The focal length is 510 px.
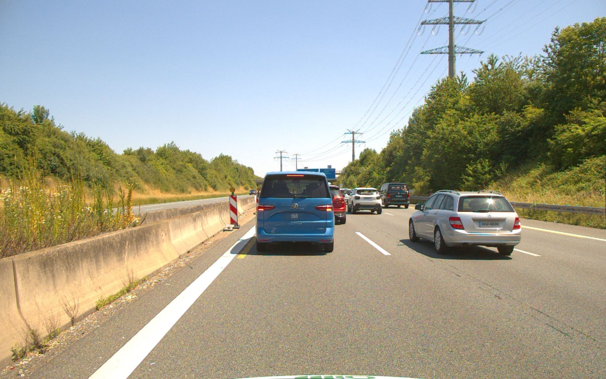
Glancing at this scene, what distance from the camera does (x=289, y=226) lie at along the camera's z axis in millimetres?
11622

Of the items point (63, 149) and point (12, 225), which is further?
point (63, 149)

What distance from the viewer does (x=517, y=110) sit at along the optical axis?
161ft

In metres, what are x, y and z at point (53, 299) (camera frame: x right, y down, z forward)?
(-2.69, 1.14, 5.39)

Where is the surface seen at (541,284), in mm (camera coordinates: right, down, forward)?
(3735, 1495, 8151)

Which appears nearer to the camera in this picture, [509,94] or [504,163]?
[504,163]

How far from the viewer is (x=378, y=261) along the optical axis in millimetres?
10716

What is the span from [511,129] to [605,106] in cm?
972

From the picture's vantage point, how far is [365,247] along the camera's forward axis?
43.0ft

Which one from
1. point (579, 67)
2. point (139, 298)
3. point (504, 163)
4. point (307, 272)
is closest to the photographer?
point (139, 298)

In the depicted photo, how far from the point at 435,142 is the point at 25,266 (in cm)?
5336

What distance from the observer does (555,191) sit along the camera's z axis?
100ft

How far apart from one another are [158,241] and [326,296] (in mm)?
3960

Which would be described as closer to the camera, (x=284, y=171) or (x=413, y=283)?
(x=413, y=283)

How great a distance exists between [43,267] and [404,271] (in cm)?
607

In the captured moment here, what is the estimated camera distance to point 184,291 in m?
7.54

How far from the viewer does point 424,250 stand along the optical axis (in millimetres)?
12445

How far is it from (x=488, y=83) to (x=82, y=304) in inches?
2098

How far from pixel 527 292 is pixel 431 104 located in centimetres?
6498

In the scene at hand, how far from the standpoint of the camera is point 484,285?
8.06m

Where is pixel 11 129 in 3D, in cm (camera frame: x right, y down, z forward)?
(-3021, -552, 5188)

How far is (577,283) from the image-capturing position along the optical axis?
323 inches

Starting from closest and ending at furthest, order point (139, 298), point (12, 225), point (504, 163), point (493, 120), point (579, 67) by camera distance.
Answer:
point (12, 225) < point (139, 298) < point (579, 67) < point (504, 163) < point (493, 120)
